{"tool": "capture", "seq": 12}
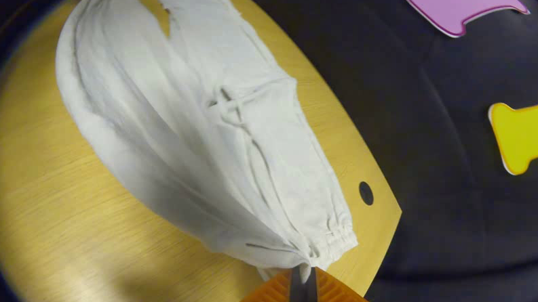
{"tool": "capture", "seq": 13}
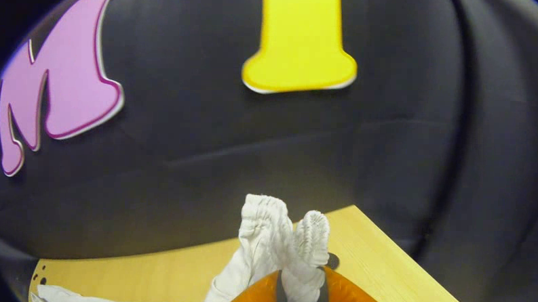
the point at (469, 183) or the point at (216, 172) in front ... the point at (216, 172)
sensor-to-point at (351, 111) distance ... 29.5 cm
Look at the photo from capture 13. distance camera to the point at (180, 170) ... 28.0 cm
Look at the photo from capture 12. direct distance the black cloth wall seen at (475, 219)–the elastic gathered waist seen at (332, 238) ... 33.8 cm
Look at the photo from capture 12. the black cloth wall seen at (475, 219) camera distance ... 27.5 cm
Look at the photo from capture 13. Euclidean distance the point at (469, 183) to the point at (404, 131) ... 25.5 cm
